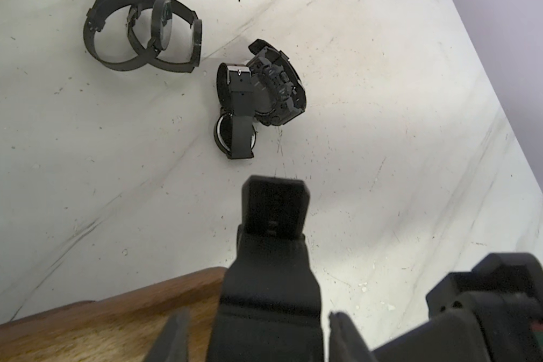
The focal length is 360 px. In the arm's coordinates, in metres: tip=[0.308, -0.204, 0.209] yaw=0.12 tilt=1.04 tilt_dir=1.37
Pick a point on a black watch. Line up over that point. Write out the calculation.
Black watch: pixel (270, 259)
Spot straight below the gripper: (261, 334)
Error right in the picture: about 0.004 m
Error up in the picture: about 0.019 m
Picture right, in the arm's axes = (cos(yaw), sin(yaw)) = (cos(0.12), sin(0.12)) = (0.993, 0.120)
Picture up, in the arm's axes = (-sin(yaw), cos(yaw)) = (-0.120, 0.993)
Move = error right * picture right + error up * picture up = 0.004 * (0.993, 0.120) + 0.019 * (-0.120, 0.993) = (0.002, 0.019) m
New position = tip + move = (0.308, -0.204) + (0.002, 0.019) = (0.310, -0.185) m
Length of the move = sqrt(0.002^2 + 0.019^2) = 0.019 m
Lined up before the move (within 0.02 m)? 0.019 < 0.02, so yes
